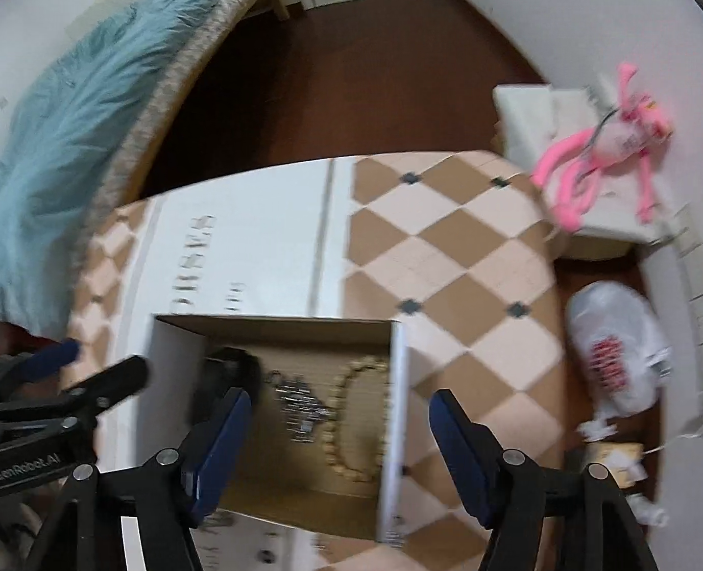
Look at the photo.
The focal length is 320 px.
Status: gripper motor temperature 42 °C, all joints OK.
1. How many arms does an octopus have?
Eight arms
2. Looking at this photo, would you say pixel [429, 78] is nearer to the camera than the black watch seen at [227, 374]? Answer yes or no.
no
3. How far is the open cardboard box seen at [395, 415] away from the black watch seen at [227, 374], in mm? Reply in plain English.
Straight-line distance, the open cardboard box seen at [395, 415] to the black watch seen at [227, 374]: 122 millimeters.
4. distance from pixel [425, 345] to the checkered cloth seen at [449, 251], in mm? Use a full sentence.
The distance from pixel [425, 345] to the checkered cloth seen at [449, 251] is 77 millimeters.
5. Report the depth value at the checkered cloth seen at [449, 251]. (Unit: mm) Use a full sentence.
The checkered cloth seen at [449, 251] sits 240 millimeters from the camera.
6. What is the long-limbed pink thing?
It is a stuffed toy that looks like the Pink Panther.
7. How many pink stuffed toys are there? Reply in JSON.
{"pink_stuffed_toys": 1}
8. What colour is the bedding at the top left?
The bedding is light blue.
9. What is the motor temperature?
The gripper motor temperature is 42 °C.
